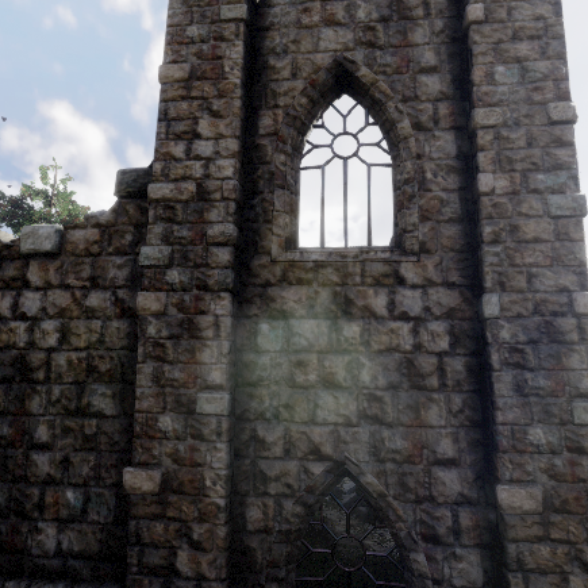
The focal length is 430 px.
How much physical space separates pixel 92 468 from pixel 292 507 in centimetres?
290

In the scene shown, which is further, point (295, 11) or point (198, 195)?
point (295, 11)

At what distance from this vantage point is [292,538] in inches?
222

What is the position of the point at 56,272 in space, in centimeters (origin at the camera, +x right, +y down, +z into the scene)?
(-366, -32, 687)

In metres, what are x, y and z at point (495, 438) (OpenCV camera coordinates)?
(2.50, 1.79, 5.20)

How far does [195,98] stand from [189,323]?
3477 mm

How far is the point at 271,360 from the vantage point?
604 cm

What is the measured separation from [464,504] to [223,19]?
7857mm

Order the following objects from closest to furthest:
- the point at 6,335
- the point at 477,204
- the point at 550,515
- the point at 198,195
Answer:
the point at 550,515 → the point at 477,204 → the point at 198,195 → the point at 6,335

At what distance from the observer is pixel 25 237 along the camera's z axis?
23.0 feet

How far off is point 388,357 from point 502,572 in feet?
9.54

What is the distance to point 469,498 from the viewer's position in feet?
17.5

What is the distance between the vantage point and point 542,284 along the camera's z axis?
542 cm

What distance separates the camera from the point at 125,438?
6183 millimetres

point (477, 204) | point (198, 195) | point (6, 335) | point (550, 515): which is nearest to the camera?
point (550, 515)

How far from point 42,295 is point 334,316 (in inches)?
177

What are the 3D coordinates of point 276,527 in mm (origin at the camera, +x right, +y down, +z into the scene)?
(-220, 3056, 5584)

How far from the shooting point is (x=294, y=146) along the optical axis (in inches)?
272

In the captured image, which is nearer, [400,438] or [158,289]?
[400,438]

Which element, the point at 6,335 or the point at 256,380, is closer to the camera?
the point at 256,380

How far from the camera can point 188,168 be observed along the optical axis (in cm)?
649

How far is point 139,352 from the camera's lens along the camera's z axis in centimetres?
601

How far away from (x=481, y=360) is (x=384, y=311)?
1.44 m
